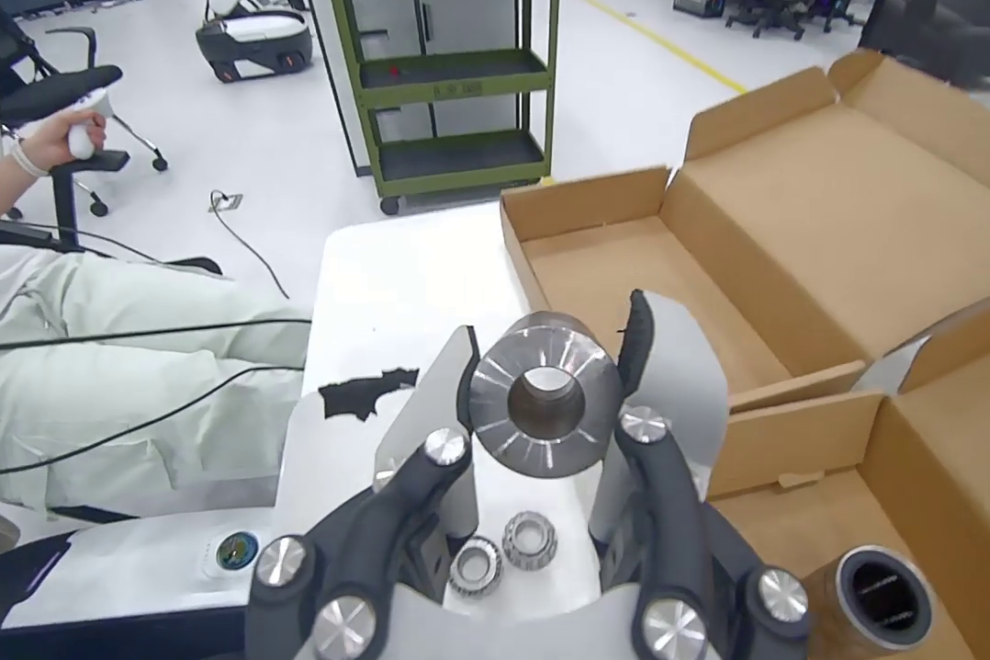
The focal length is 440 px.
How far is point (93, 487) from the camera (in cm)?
53.0
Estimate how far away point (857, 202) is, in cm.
39.7
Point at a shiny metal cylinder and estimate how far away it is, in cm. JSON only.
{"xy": [868, 598], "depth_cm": 22.3}
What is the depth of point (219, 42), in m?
2.508
